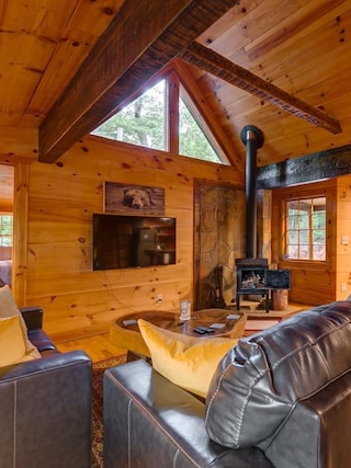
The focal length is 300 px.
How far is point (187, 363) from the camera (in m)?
1.07
